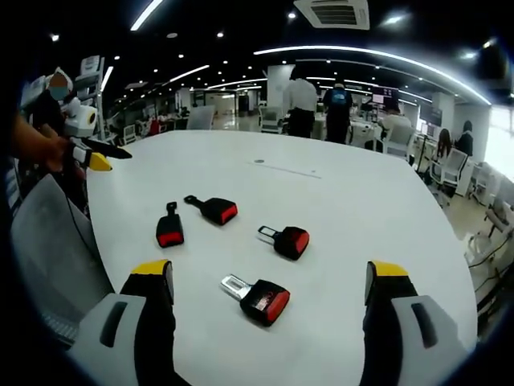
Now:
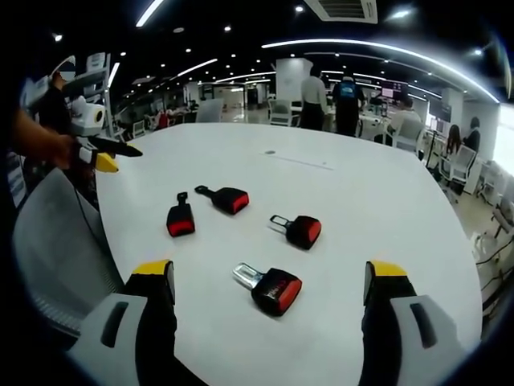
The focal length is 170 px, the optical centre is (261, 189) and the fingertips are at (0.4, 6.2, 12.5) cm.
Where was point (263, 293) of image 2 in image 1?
[251, 304]
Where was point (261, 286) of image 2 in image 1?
[249, 297]
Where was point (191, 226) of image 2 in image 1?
[180, 237]
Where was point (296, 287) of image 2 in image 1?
[284, 298]
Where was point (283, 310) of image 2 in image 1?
[272, 320]
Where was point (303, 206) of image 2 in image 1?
[292, 215]
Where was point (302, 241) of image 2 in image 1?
[290, 252]
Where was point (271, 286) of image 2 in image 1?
[260, 297]
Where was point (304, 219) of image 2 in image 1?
[292, 230]
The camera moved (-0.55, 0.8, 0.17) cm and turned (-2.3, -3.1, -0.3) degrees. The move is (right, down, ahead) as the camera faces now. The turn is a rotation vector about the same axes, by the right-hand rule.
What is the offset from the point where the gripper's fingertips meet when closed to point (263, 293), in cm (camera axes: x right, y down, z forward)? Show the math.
Match in image 1: (251, 304)
Lens distortion: too large to triangulate
Depth by eye: about 16.6 cm
Right of the camera: about 0.2 cm
Down from the camera: about 11.8 cm
From the fingertips = (right, down, depth) - fingertips = (0.2, 11.8, 16.6) - (0.4, 6.2, 12.5) = (-0.2, 5.6, 4.1) cm
Between the fingers? no
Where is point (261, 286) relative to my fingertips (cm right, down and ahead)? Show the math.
Match in image 1: (249, 297)
Lens distortion: too large to triangulate
Depth by eye: about 17.5 cm
Right of the camera: about -0.1 cm
Down from the camera: about 11.3 cm
From the fingertips = (right, down, depth) - fingertips = (-0.1, 11.3, 17.5) - (0.4, 6.2, 12.5) = (-0.5, 5.1, 5.0) cm
Between the fingers? no
